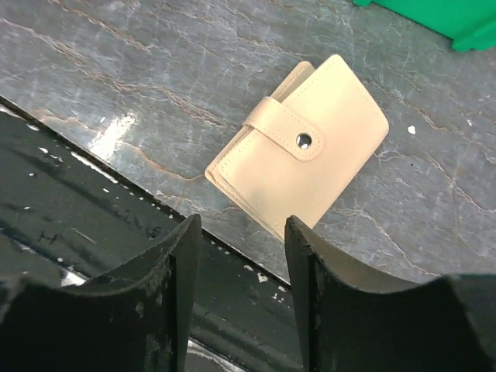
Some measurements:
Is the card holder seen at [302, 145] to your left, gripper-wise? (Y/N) N.
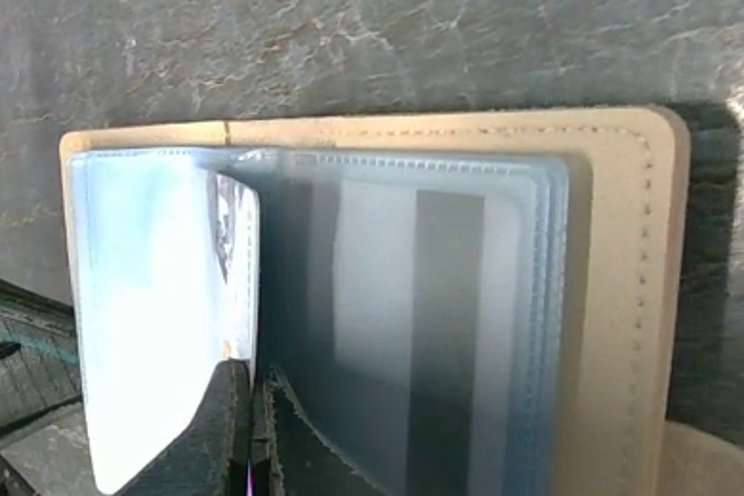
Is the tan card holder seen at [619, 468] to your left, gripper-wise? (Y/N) N.
